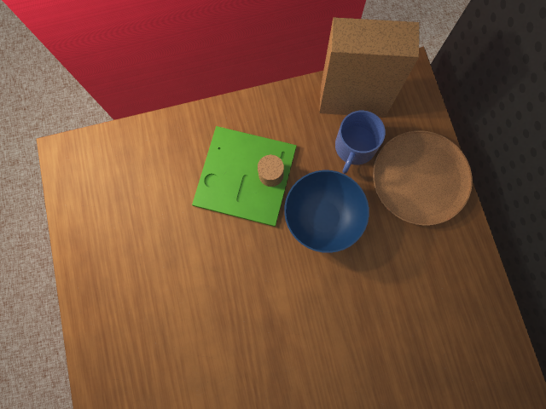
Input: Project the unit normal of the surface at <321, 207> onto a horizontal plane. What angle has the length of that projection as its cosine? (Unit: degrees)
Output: 90 degrees
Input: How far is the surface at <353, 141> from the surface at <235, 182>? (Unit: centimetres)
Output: 26 cm
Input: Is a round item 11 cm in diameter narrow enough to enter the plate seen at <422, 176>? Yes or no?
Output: yes
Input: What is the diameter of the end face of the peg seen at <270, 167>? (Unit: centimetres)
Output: 5 cm
